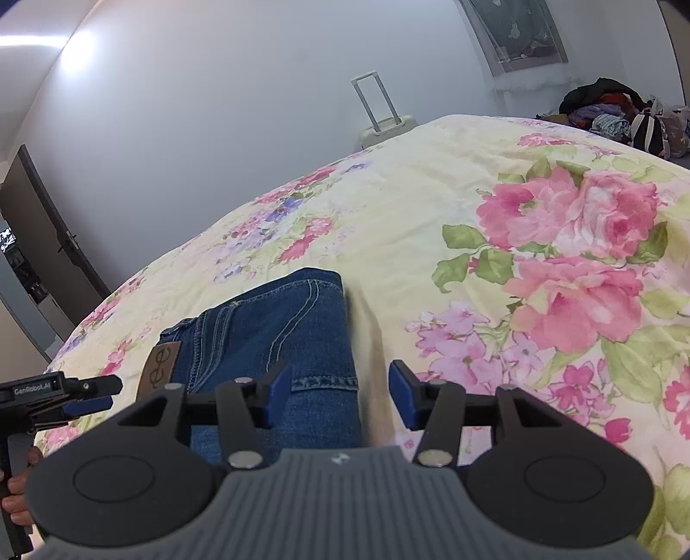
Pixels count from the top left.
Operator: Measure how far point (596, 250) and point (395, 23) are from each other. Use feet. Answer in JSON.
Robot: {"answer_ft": 6.9}
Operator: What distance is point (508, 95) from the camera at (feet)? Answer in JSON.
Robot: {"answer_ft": 5.8}
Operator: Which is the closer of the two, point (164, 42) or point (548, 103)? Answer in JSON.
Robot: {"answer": "point (164, 42)"}
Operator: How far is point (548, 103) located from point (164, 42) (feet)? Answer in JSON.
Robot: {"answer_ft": 9.2}
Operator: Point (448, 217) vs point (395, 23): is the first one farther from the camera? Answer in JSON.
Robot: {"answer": false}
